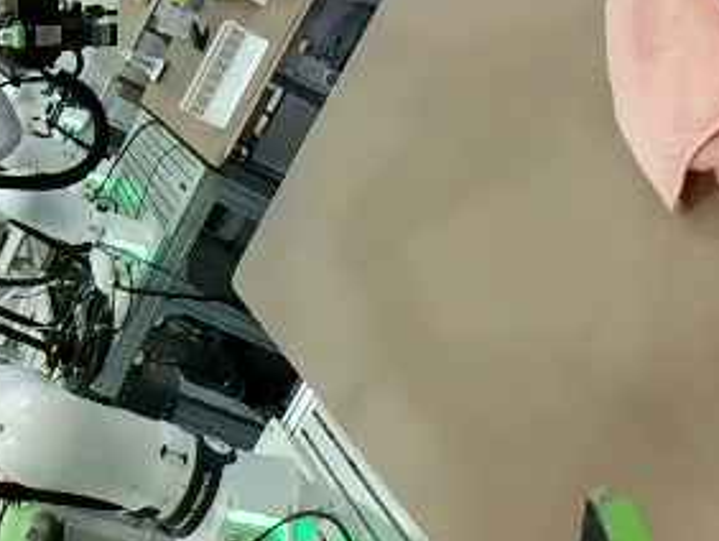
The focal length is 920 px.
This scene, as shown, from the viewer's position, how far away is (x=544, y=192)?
74.0cm

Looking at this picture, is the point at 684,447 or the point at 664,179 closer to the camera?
the point at 684,447

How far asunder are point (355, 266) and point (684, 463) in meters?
0.493

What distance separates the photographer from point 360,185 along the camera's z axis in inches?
40.31

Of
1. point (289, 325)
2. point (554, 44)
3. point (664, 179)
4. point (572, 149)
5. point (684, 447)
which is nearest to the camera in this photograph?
point (684, 447)

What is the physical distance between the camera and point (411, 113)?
0.992 meters

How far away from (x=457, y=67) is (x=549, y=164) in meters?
0.238

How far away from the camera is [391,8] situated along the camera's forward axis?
1.146m

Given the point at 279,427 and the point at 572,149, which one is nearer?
the point at 572,149

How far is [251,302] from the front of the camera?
3.737 feet

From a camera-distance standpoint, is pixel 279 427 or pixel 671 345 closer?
pixel 671 345

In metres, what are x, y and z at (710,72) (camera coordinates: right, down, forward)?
(0.237, -0.132, 0.581)

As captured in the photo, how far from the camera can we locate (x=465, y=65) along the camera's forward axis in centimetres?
93.6

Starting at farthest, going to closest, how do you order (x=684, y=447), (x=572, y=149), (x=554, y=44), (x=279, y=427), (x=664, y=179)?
(x=279, y=427) → (x=554, y=44) → (x=572, y=149) → (x=664, y=179) → (x=684, y=447)

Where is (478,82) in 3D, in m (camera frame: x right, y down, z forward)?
(0.119, -0.186, 0.901)

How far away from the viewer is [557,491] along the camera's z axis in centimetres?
59.7

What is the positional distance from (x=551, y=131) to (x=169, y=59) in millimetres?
1983

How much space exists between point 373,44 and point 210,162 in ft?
2.974

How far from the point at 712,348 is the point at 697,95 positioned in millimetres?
170

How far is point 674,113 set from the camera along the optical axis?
0.597 m

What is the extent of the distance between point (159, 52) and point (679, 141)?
7.617 ft

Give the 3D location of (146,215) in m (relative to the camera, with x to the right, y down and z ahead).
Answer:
(-0.543, -0.141, 2.311)

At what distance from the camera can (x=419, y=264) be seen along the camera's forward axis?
856 millimetres
